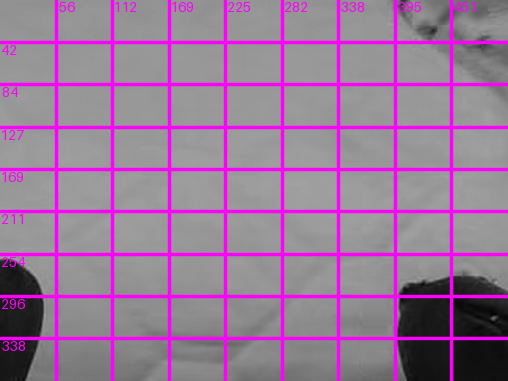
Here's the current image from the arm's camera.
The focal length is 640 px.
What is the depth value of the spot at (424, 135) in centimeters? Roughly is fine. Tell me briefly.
Estimated at 48 centimetres.

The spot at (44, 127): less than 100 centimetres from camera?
Yes

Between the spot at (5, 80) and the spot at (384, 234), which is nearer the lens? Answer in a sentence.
The spot at (384, 234) sits closer.

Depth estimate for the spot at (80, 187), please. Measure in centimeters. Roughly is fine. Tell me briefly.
41 centimetres, roughly.

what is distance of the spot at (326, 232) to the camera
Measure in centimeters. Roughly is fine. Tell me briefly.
40 centimetres or so.

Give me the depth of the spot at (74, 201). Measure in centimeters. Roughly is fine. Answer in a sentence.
I'd say 40 centimetres.

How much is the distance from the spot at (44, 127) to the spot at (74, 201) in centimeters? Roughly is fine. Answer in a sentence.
The distance is about 8 centimetres.

